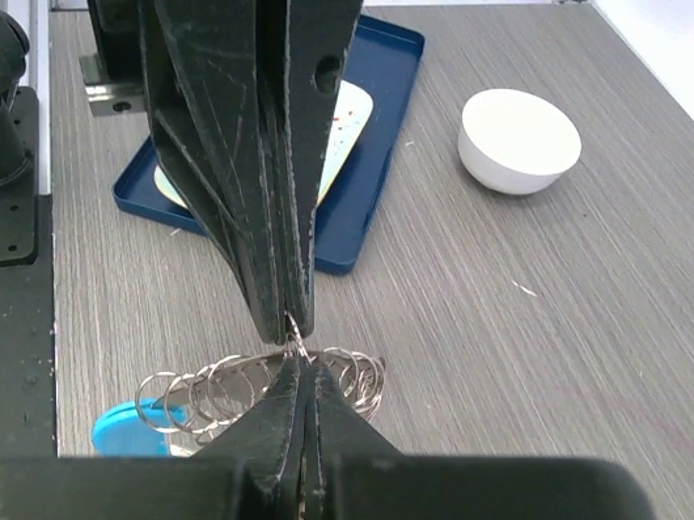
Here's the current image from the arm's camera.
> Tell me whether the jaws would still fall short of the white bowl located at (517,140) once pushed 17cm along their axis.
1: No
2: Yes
2: Yes
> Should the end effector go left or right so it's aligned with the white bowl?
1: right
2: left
1: right
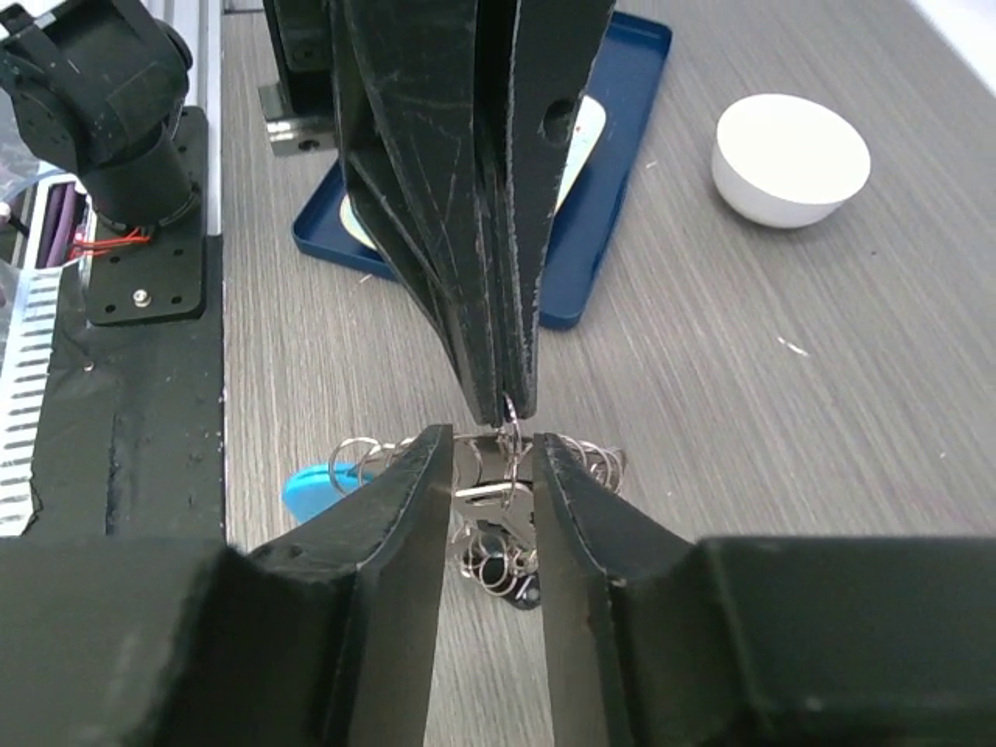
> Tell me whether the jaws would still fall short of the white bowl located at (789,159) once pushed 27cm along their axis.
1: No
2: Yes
2: Yes
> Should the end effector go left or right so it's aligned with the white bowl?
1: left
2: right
2: right
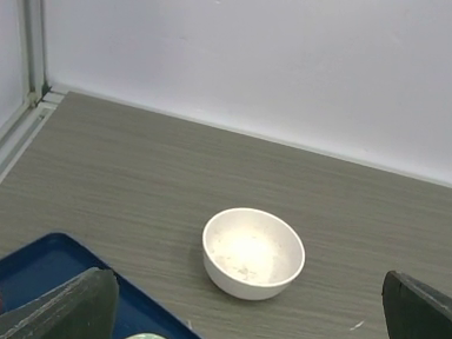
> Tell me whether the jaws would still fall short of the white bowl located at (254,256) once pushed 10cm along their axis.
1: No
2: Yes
2: Yes
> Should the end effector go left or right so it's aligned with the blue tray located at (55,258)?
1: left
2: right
1: left
